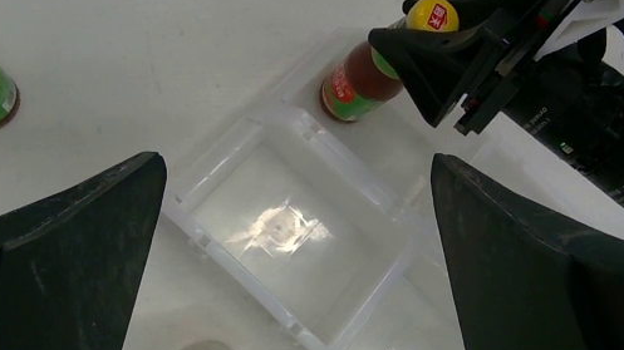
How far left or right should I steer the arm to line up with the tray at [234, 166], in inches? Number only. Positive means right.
-2.6
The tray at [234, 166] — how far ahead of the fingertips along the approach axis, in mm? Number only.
154
